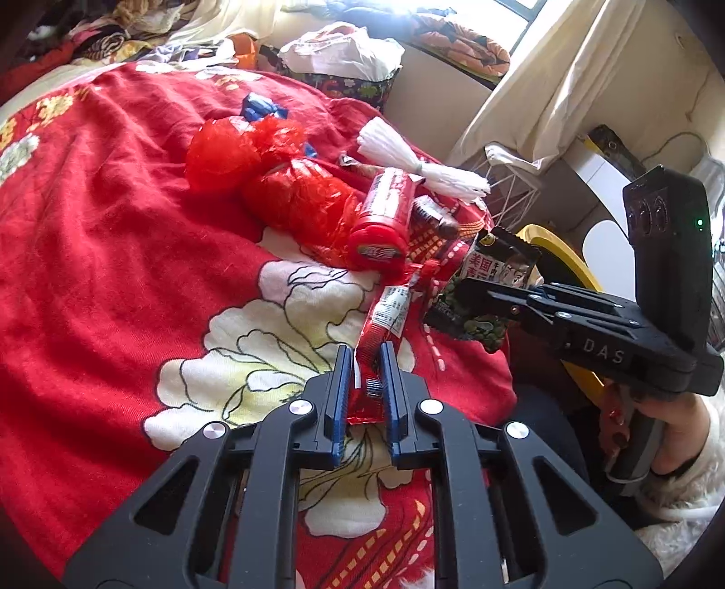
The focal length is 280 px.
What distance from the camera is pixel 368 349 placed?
0.403 feet

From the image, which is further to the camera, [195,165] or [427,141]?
[427,141]

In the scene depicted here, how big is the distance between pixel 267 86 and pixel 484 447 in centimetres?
40.3

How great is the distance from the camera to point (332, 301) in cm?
13.7

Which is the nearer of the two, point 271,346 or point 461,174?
point 271,346

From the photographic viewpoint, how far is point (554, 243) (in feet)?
1.138

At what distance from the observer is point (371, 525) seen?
0.272ft

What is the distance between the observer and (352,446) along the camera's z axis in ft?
0.315

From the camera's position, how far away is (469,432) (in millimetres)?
65

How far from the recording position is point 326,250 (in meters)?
0.161

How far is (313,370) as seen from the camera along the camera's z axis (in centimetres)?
12.0

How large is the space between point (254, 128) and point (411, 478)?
21.1 centimetres

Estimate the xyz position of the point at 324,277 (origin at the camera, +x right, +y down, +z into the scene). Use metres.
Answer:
(-0.019, -0.006, 0.141)

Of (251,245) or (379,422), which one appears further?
(251,245)

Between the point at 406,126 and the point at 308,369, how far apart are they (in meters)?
1.526

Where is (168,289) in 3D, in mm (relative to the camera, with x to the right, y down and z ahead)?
(-88, 0, 105)

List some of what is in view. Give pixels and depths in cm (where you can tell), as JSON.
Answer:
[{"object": "red wrapper", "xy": [382, 324], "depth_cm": 12.9}, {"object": "bed", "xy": [113, 254]}]
